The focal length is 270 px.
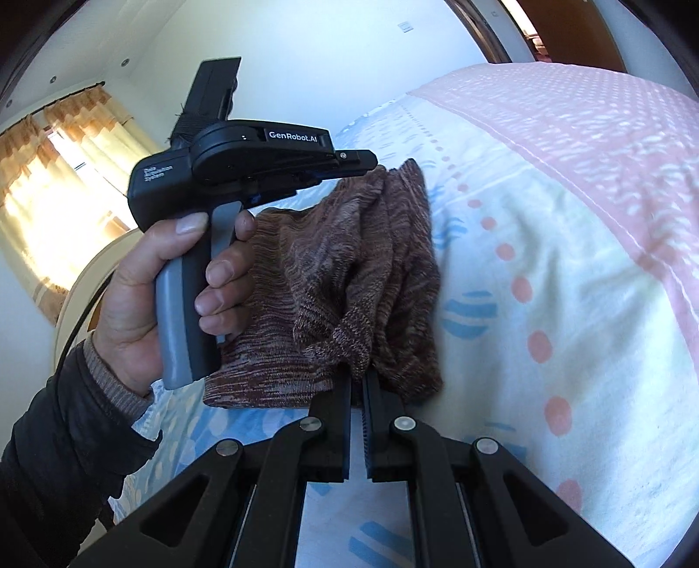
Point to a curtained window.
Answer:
(52, 183)

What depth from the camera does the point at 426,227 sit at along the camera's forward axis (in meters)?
0.180

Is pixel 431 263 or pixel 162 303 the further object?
pixel 431 263

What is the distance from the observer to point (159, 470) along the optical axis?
21.9 centimetres

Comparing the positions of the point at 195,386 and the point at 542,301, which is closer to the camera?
the point at 542,301

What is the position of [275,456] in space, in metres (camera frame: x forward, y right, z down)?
(0.062, -0.021, 0.043)

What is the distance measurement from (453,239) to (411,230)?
29 millimetres

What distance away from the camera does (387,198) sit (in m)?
0.211

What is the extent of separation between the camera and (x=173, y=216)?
0.366 feet

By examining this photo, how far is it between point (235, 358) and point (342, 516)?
0.128 meters

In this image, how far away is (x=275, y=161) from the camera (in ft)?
0.390

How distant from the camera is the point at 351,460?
109 millimetres

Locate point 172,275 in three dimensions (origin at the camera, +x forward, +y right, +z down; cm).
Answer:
(12.0, -9.7, -1.3)

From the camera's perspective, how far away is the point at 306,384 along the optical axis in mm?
146

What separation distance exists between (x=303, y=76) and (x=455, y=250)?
203.2 centimetres

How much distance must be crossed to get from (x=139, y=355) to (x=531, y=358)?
20.4cm

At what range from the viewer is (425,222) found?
0.183m
